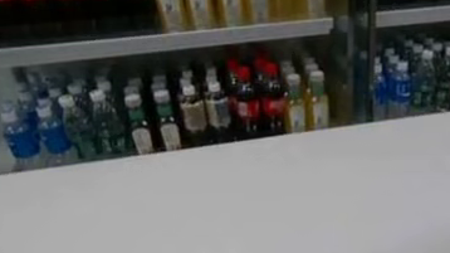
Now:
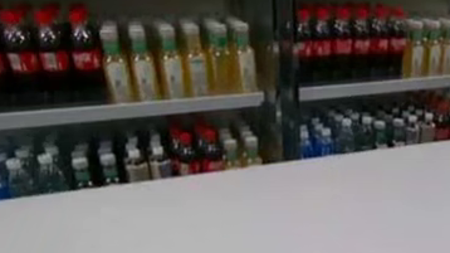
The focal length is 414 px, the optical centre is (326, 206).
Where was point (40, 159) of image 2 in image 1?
[93, 96]
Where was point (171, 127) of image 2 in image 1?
[228, 60]
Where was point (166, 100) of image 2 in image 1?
[222, 27]
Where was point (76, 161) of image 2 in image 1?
[128, 98]
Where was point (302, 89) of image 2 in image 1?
[378, 14]
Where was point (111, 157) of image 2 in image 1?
[164, 94]
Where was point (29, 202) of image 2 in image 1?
[52, 174]
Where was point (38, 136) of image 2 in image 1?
[90, 69]
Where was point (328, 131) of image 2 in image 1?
[405, 65]
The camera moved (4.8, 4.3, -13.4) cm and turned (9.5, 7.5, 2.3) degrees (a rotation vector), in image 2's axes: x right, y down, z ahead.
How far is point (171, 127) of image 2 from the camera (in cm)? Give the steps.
Same point in image 1: (228, 60)
Lens distortion: small
Corrected for the turn = (228, 60) rotated by (-9.5, -7.5, -2.3) degrees = (170, 134)
Parallax in y = 134 - 127 = 7 px, too small to triangulate
Depth: about 131.1 cm
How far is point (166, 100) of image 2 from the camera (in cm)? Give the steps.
Same point in image 1: (222, 27)
Lens distortion: small
Corrected for the turn = (222, 27) rotated by (-9.5, -7.5, -2.3) degrees = (164, 103)
Parallax in y = 103 - 100 = 3 px, too small to triangulate
Depth: about 116.5 cm
